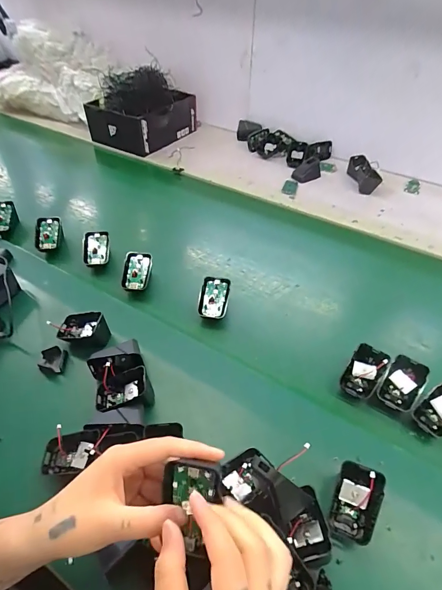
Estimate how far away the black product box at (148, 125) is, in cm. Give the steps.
Opposite edges: (89, 132), (196, 119)
Actual span ≈ 29.1 cm
Span in pixels = sqrt((196 - 89)^2 + (132 - 119)^2) = 108 px
Focal length ≈ 340 px
Distance = focal length * actual span / span in pixels = 340 * 29.1 / 108 = 91.6 cm
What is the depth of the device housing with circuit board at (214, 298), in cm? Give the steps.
Opposite edges: (216, 278), (210, 319)
Actual span ≈ 6.5 cm
Span in pixels = sqrt((216 - 210)^2 + (319 - 278)^2) = 41 px
Distance = focal length * actual span / span in pixels = 340 * 6.5 / 41 = 53.9 cm
